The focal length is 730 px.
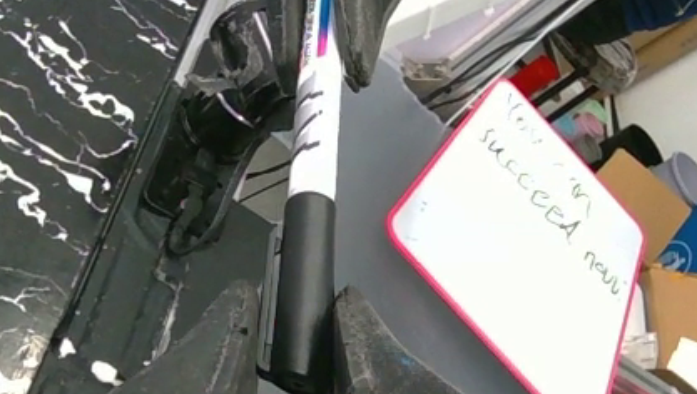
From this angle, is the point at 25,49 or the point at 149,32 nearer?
the point at 25,49

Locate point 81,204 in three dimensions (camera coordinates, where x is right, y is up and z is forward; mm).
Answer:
(-187, -5, 494)

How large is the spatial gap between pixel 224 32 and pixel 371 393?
44.7 cm

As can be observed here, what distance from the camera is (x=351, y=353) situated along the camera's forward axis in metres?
0.101

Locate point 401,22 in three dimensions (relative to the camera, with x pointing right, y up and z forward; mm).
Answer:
(36, 120, 500)

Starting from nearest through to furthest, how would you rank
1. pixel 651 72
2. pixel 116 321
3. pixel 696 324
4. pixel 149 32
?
pixel 116 321, pixel 149 32, pixel 696 324, pixel 651 72

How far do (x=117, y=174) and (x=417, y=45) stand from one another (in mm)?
409

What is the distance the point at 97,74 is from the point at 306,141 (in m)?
0.452

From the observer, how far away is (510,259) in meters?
0.796

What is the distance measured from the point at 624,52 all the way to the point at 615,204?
34.23 inches

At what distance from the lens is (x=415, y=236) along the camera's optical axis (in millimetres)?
708

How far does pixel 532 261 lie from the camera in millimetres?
820

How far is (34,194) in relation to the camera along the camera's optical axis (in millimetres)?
474

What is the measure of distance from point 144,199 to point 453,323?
330mm

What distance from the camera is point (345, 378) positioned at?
99mm

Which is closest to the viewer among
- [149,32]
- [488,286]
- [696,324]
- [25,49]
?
[25,49]

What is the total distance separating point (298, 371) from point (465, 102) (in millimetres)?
771

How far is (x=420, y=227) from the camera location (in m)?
0.720

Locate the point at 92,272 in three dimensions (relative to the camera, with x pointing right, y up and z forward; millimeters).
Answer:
(-173, -51, 478)

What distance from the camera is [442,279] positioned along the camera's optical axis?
0.701 m

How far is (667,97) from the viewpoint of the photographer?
126.17 inches

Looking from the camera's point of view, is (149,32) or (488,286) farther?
(488,286)

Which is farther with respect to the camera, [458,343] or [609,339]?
[609,339]
